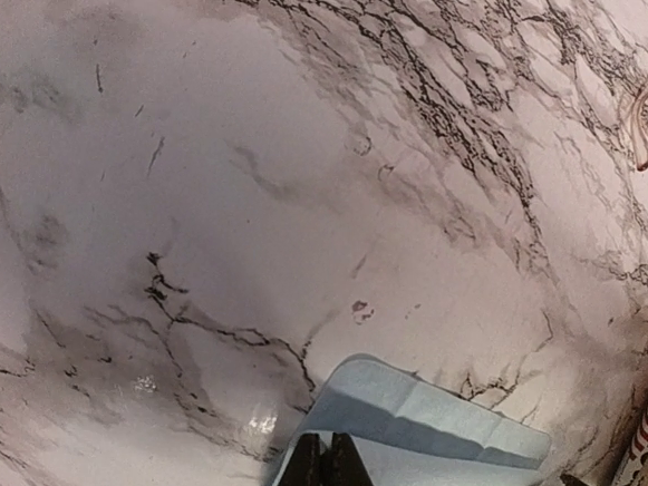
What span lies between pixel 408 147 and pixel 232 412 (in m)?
0.101

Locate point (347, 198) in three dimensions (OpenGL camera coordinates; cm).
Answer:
(0.7, 1.3, -11.2)

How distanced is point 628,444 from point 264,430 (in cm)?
26.3

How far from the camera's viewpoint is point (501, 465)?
143 millimetres

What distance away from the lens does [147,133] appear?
95 mm

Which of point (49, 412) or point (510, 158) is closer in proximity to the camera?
point (49, 412)

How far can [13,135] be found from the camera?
0.083 meters

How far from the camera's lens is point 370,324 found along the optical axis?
0.117 m

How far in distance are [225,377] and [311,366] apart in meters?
0.027

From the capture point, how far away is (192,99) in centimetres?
9.8

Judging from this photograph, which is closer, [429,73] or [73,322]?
[73,322]

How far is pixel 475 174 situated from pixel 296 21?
78 mm

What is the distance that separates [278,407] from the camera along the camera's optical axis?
4.41 inches

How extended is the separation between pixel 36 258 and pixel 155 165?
4.7 cm

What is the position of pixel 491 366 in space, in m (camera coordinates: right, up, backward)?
(0.066, -0.048, -0.133)

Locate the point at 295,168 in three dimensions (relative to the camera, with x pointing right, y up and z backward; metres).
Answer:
(-0.008, 0.021, -0.107)

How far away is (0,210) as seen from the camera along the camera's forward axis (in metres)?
0.084

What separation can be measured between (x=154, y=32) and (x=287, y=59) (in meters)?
0.041

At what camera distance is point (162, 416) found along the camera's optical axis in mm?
102

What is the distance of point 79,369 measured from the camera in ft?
0.310
